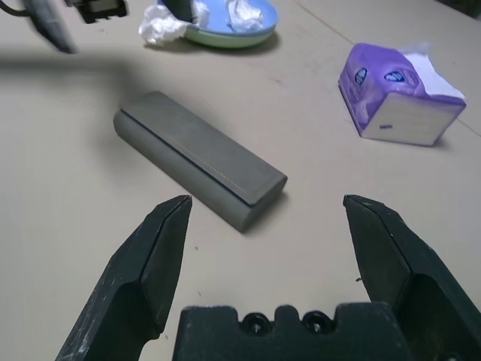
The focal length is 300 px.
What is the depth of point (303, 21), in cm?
58.9
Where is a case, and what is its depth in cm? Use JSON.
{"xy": [199, 158], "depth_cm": 23.1}
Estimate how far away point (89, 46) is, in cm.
36.8
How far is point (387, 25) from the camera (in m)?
0.681
